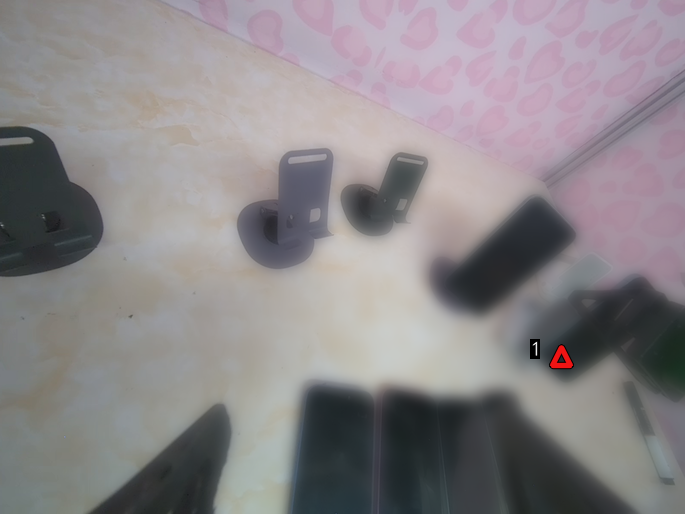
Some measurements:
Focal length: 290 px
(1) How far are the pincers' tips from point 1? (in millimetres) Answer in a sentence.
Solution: The fingertips are 368 mm from point 1.
